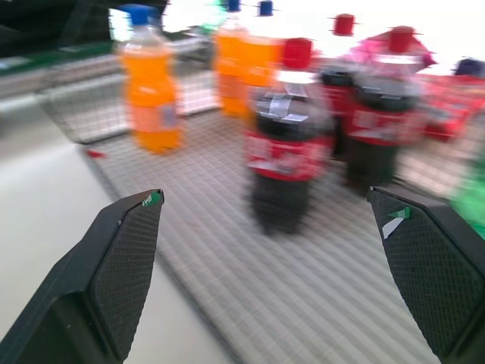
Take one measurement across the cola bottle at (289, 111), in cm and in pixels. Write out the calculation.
True span ≈ 14.8 cm
Edge pixels: (289, 39), (289, 232)
Span in pixels = 232 - 39 = 193 px
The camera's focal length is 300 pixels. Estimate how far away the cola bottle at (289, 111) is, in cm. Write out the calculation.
Distance from the camera = focal length · true span / span in pixels = 300 · 14.8 / 193 = 23.0 cm
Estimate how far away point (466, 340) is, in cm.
6.2
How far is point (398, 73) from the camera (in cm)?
25.8
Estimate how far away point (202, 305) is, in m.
0.216
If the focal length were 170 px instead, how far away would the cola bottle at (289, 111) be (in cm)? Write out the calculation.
Distance from the camera = focal length · true span / span in pixels = 170 · 14.8 / 193 = 13.0 cm
